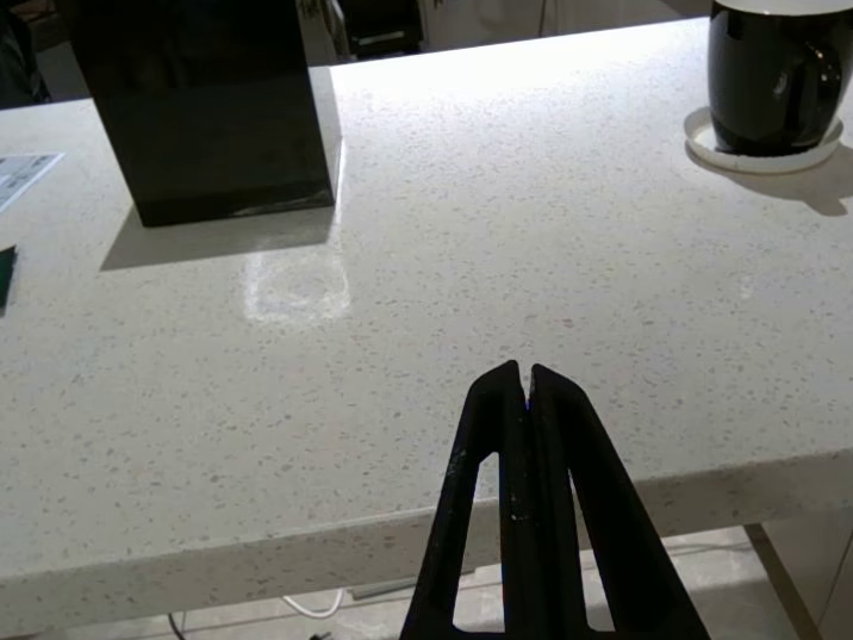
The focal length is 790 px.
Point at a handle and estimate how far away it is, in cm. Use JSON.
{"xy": [820, 74], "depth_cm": 45.7}
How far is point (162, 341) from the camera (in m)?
0.427
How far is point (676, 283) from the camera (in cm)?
42.4
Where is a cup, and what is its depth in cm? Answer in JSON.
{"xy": [788, 36], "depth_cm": 44.6}
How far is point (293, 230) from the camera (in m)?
0.511
